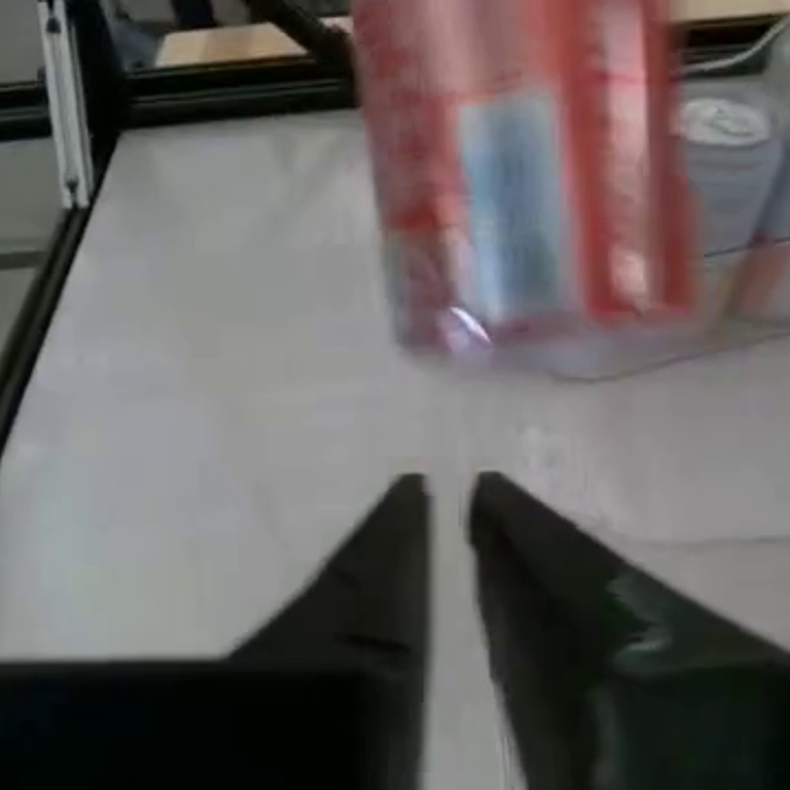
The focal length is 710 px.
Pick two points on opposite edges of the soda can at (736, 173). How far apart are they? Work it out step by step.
Actual size ≈ 8.2 cm
Opposite edges: (723, 84), (747, 247)
Size in pixels = √((747 - 723)² + (247 - 84)²) = 165 px
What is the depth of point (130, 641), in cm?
32.4
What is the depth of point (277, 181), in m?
0.557
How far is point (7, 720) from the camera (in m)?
0.034
